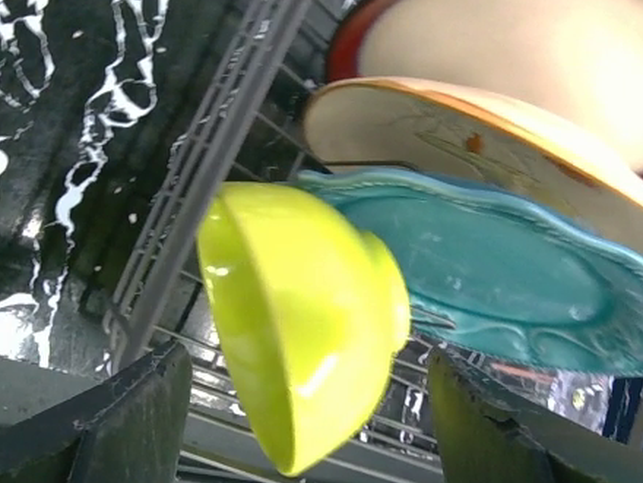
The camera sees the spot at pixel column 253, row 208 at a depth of 0.185 m.
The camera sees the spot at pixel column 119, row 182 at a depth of 0.277 m.
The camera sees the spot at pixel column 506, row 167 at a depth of 0.262 m.
